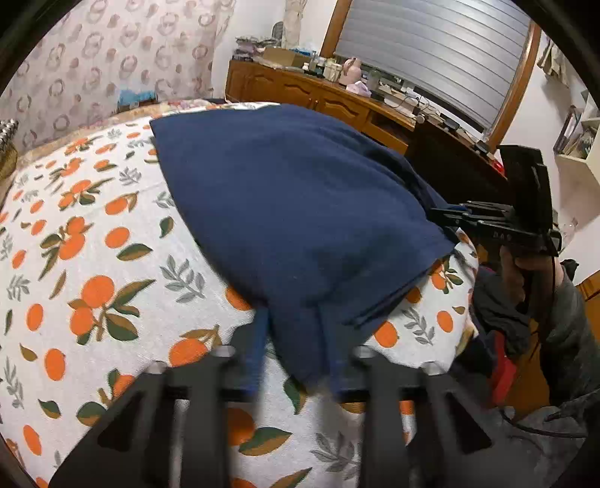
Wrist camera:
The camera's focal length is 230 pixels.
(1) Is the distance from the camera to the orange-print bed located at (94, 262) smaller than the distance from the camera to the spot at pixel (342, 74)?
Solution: Yes.
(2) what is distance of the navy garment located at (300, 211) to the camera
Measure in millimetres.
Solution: The navy garment located at (300, 211) sits 169 millimetres from the camera.
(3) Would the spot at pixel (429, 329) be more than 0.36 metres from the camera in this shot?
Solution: No.
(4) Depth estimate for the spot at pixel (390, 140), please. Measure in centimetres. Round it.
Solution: The spot at pixel (390, 140) is at a depth of 110 centimetres.
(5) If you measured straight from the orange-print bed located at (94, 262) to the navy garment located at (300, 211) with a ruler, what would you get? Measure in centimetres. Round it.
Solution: The direct distance between the orange-print bed located at (94, 262) and the navy garment located at (300, 211) works out to 16 centimetres.
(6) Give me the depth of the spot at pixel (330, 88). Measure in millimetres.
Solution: The spot at pixel (330, 88) lies at roughly 1179 millimetres from the camera.
